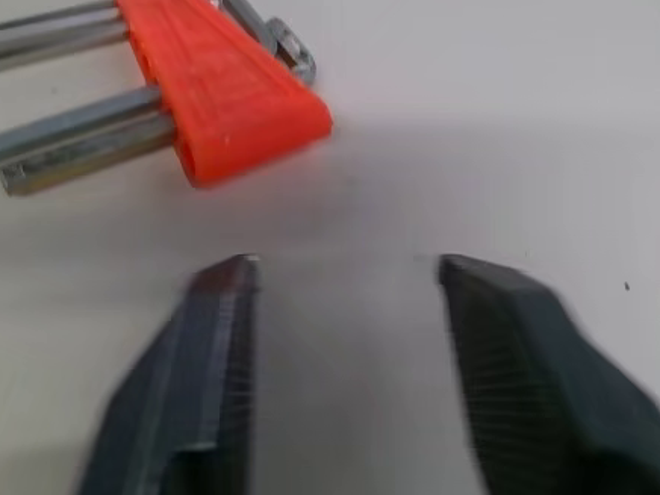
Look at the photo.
Relative to the camera, the point at (126, 415) sits at a depth of 63 millimetres.
The distance from the camera to the point at (186, 180) comes out to 115 millimetres.
The camera is separated from the point at (194, 32) by 122 millimetres.
The point at (176, 129) sits 114 millimetres from the camera.
The camera is separated from the point at (168, 14) by 123 millimetres.
Looking through the camera, the point at (209, 321) is about 74 millimetres away.
The distance between the lens and the point at (205, 3) is 127 millimetres.
The vector from the point at (186, 180) to the point at (205, 3) has a length of 42 millimetres.
